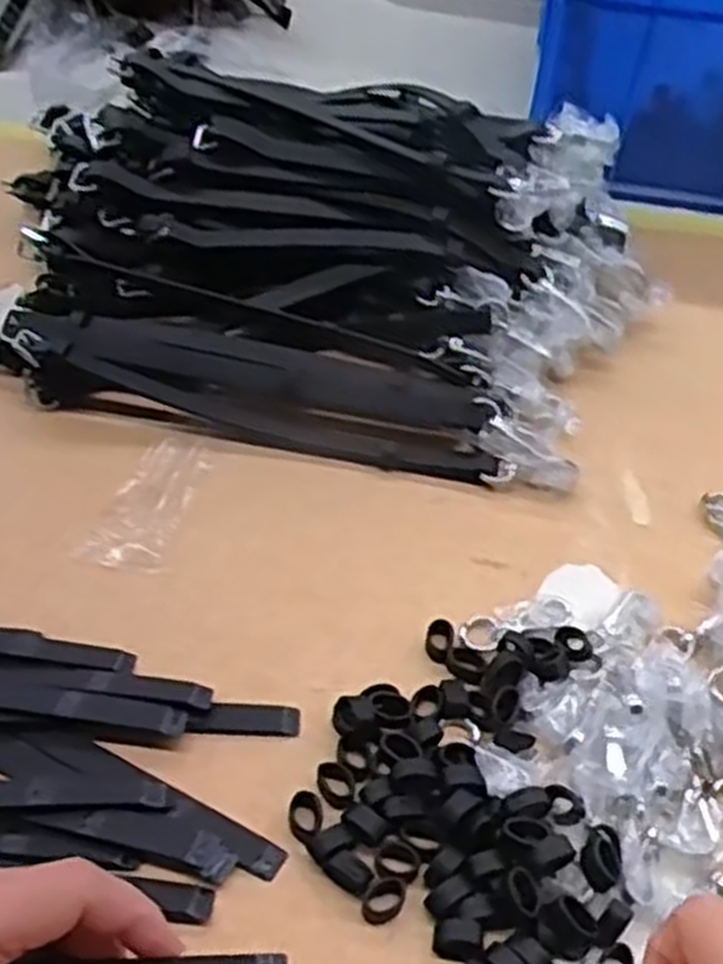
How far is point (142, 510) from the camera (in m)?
0.52
